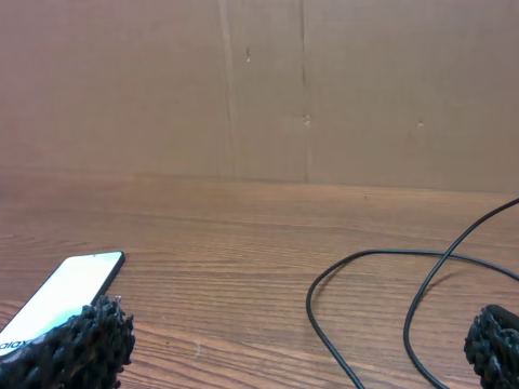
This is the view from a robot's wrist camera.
Q1. Q: how far are the fingertips from the phone seen at column 79, row 281? Answer in inches.
A1. approx. 16.3 inches

